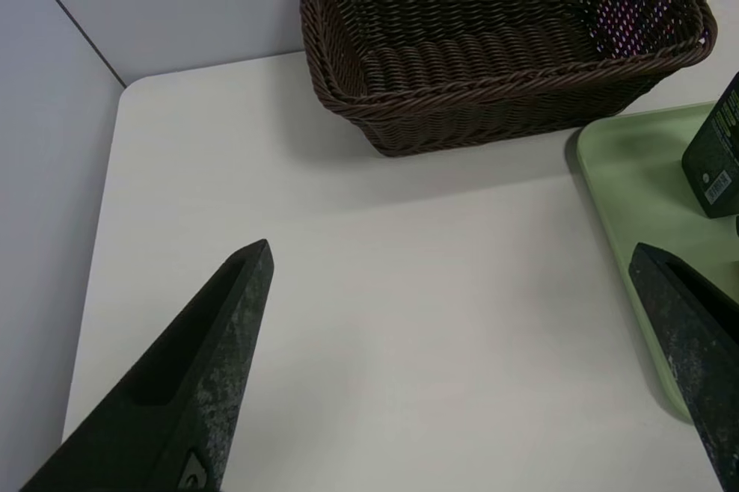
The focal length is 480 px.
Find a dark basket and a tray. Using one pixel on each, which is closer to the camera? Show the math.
Dark basket: at (402, 77), depth ≈ 46.7 cm
Tray: at (630, 146), depth ≈ 42.1 cm
Compare the depths: 42.1 < 46.7
Closer: tray
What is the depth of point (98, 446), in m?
0.07
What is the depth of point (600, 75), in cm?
33.4
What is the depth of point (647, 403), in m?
0.33
